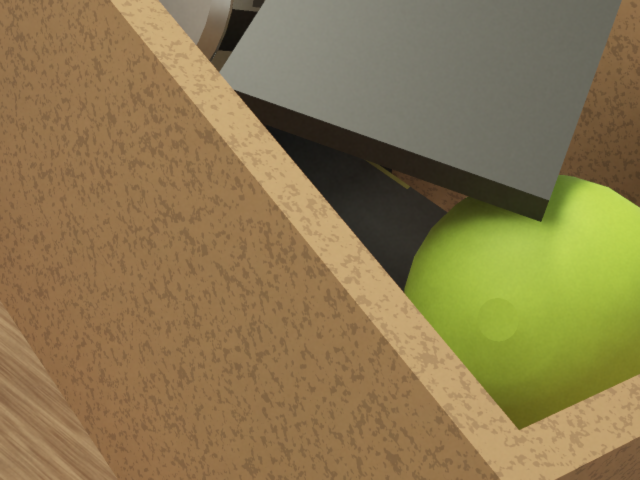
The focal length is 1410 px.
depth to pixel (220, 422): 33.8 centimeters
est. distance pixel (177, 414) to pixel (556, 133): 12.8 centimeters
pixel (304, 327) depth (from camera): 30.4 centimeters
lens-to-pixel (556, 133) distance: 38.4 centimeters
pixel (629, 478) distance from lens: 31.2 centimeters
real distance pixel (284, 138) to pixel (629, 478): 20.1 centimeters
